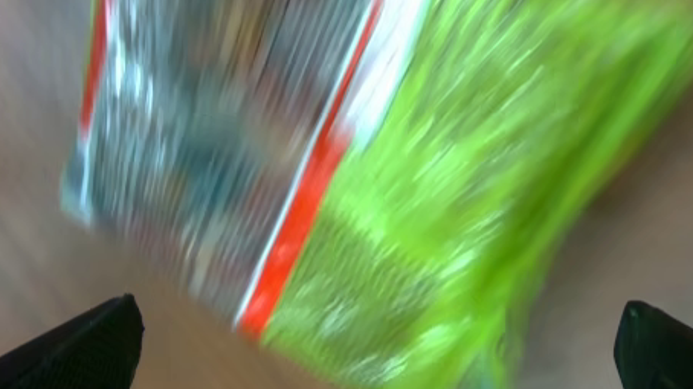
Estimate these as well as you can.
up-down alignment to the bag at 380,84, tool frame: 1.1 inches up
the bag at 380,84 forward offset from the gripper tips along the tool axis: 2.3 inches
